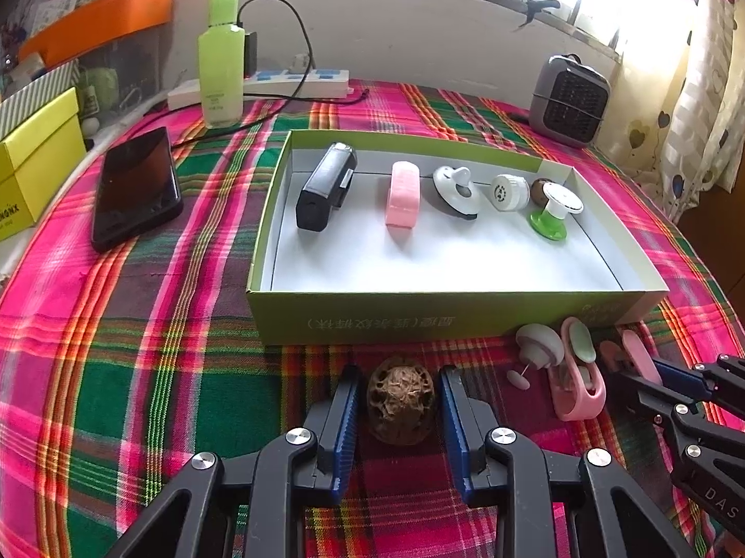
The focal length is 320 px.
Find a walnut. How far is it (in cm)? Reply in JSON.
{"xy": [400, 406], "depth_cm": 10.1}
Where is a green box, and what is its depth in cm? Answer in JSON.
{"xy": [451, 312], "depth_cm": 12.7}
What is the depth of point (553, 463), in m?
0.069
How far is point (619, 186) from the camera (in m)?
0.352
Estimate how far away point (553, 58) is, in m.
0.323
